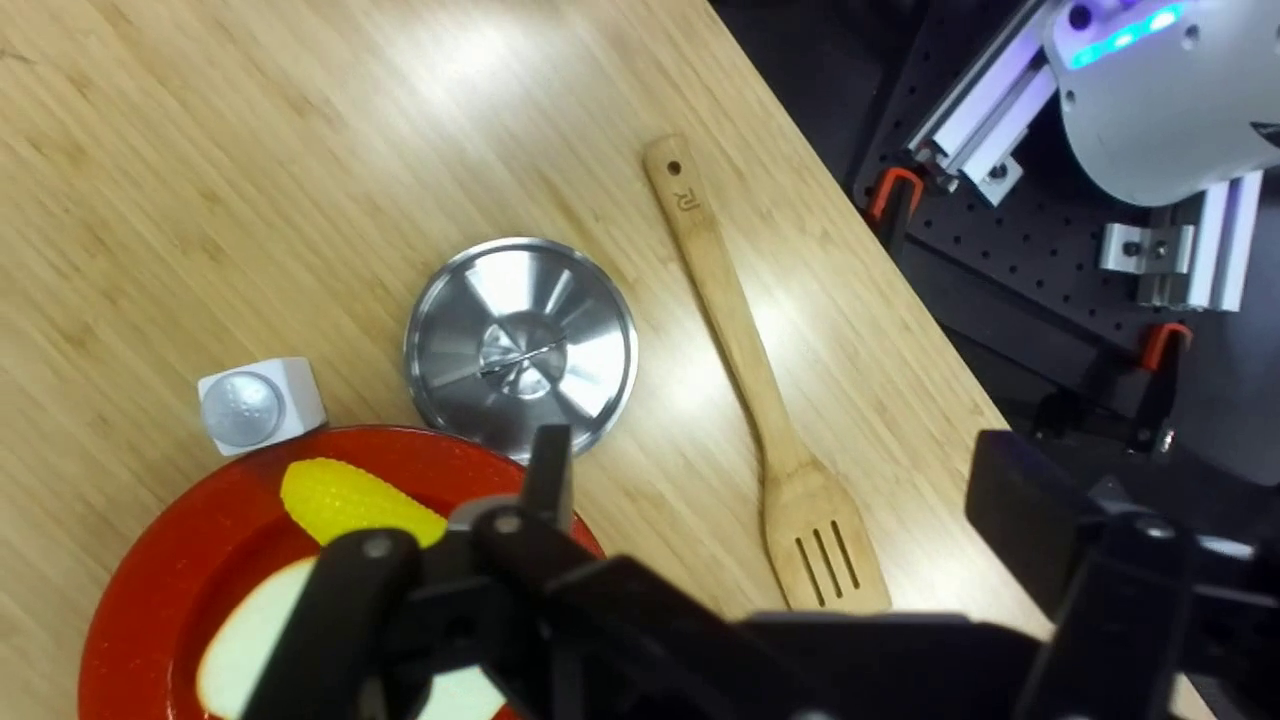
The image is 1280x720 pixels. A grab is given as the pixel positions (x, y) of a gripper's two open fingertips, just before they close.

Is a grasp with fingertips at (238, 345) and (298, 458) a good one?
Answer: Yes

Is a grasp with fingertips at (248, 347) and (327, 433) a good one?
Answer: Yes

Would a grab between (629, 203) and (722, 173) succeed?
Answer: No

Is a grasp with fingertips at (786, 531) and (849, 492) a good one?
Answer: No

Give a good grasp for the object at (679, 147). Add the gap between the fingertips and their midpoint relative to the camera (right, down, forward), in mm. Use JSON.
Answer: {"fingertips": [[706, 367], [774, 331]], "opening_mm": 43, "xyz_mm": [55, -8, 403]}

